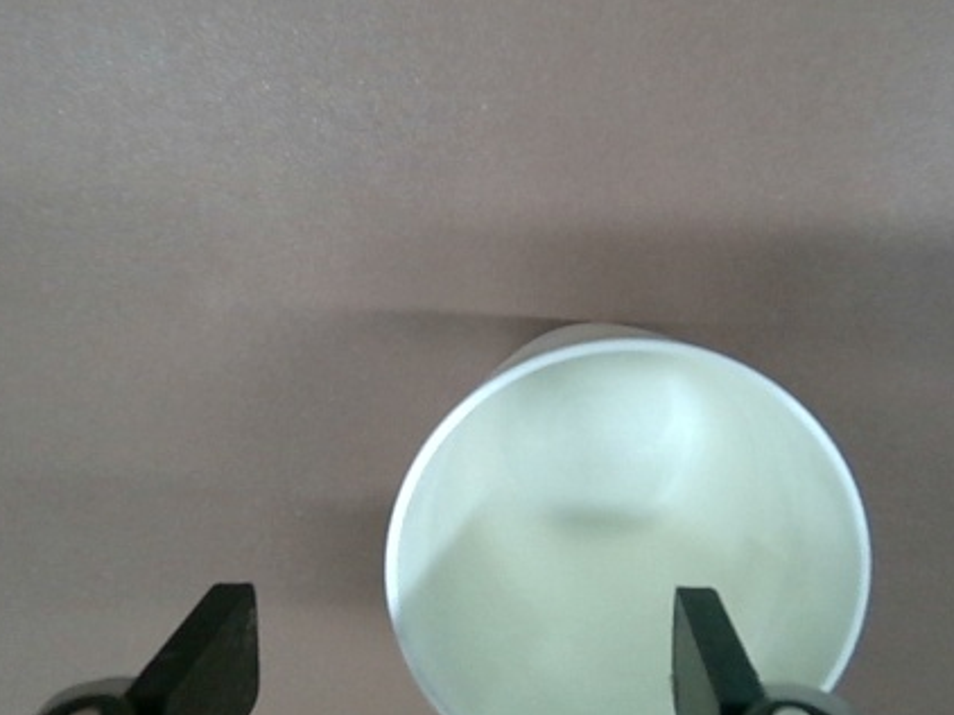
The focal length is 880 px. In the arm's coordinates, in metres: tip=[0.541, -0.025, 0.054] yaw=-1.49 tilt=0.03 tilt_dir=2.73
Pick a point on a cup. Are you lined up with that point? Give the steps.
Cup: at (625, 464)
Going straight down, the gripper lands at: (463, 649)
Gap right in the image: about 0.037 m
Gap up in the image: about 0.018 m
Image right, in the arm's axes = (cos(yaw), sin(yaw)) = (cos(-1.49), sin(-1.49)) = (0.081, -0.997)
Image up, in the arm's axes = (-sin(yaw), cos(yaw)) = (0.997, 0.081)
Move = gap right * image right + gap up * image up = 0.037 * (0.081, -0.997) + 0.018 * (0.997, 0.081) = (0.021, -0.035) m
Goal = tip + move = (0.541, -0.025) + (0.021, -0.035) = (0.562, -0.060) m
Distance to move = sqrt(0.021^2 + (-0.035)^2) = 0.041 m
Lined up (within 0.02 m)? 0.041 >= 0.02, so no
